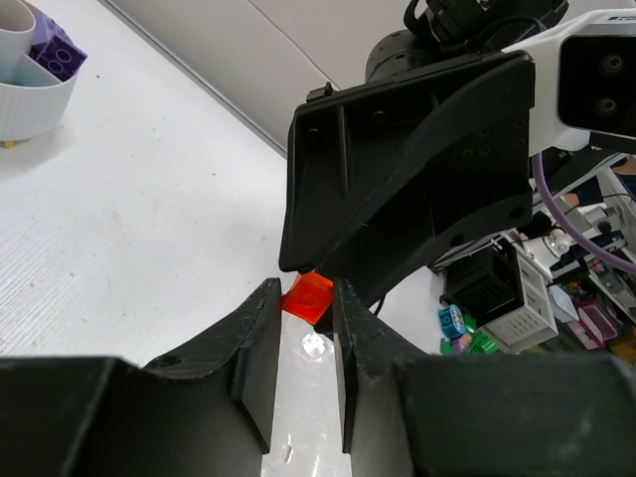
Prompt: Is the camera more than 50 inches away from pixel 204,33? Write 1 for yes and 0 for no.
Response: 0

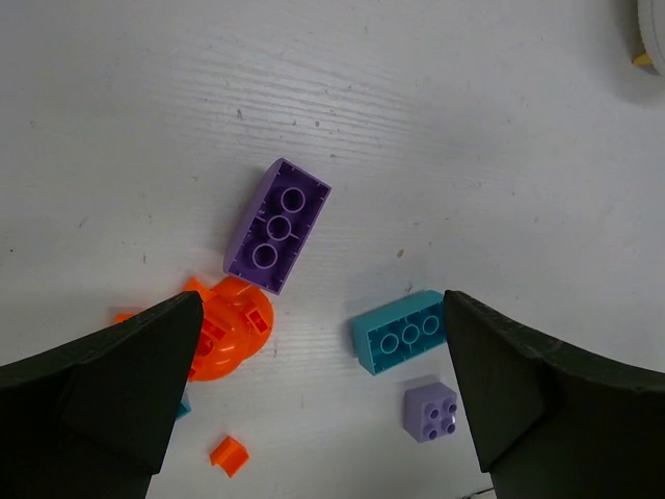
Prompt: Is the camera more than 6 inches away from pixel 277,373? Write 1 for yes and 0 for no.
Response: 1

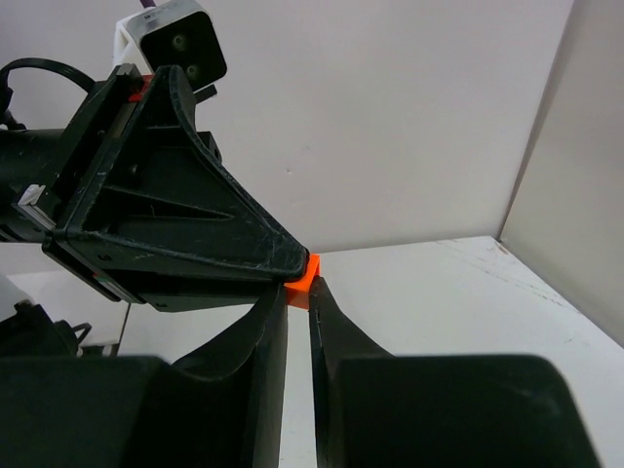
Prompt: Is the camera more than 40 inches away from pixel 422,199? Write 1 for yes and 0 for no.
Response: 0

